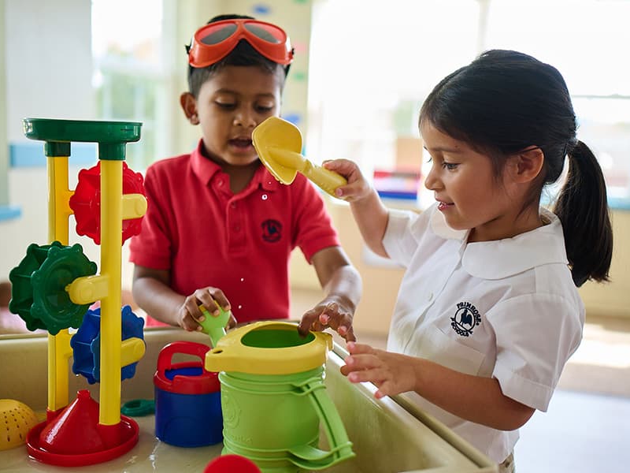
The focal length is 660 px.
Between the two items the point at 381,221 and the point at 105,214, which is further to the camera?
the point at 381,221

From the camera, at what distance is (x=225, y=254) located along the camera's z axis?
3.50 ft

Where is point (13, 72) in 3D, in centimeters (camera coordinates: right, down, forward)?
(-95, -51, 208)

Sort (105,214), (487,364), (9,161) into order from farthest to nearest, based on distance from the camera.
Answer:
(9,161), (487,364), (105,214)

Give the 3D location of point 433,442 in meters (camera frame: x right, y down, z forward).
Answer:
(0.10, 0.18, 0.57)

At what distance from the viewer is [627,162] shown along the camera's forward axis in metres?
3.97

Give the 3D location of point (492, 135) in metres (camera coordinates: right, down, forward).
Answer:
(0.21, -0.12, 0.77)

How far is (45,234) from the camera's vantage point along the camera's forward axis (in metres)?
2.35

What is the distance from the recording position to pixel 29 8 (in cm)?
215

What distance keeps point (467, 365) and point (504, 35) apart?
11.8 feet

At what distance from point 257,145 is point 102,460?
1.20 feet

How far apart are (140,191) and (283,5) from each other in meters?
3.59

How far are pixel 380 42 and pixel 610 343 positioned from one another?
219 centimetres

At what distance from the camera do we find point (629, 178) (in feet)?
13.0

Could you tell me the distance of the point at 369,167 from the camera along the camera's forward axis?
421 cm

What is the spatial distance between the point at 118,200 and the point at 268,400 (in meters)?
0.23

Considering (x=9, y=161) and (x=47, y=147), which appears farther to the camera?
(x=9, y=161)

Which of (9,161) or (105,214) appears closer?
(105,214)

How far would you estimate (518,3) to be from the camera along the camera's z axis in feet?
12.9

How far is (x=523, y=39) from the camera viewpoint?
13.0 ft

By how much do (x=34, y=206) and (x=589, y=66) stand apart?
10.5 ft

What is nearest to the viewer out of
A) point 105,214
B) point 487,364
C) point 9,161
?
point 105,214

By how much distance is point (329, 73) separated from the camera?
418 centimetres
